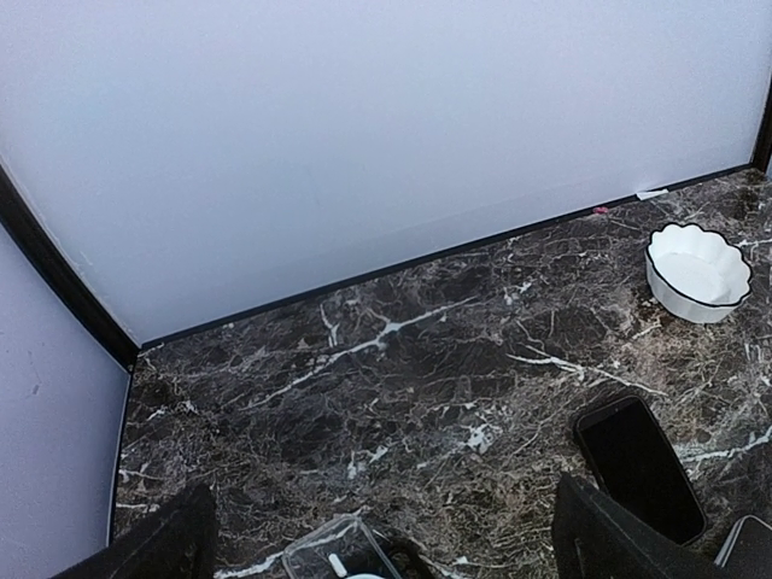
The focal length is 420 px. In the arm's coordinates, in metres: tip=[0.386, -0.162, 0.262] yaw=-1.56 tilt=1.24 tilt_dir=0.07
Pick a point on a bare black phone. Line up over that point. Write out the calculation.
Bare black phone: at (625, 446)
Spot straight below the gripper: below the picture
Offset right in the picture ≈ 0.170 m
Offset up in the picture ≈ 0.093 m
Picture right, in the arm's axes = (cos(yaw), sin(yaw)) = (cos(-1.56), sin(-1.56)) = (0.011, -1.000)
Picture up, in the arm's axes = (-sin(yaw), cos(yaw)) = (1.000, 0.011)
Move = offset right × picture right + offset up × picture up = 0.170 × (0.011, -1.000) + 0.093 × (1.000, 0.011) = (0.095, -0.169) m
Goal = tip + move = (0.386, -0.162) + (0.095, -0.169) = (0.481, -0.331) m
Length of the move = √(0.095² + (-0.169)²) = 0.194 m
Lined up before moving (within 0.02 m)? 0.194 ≥ 0.02, so no
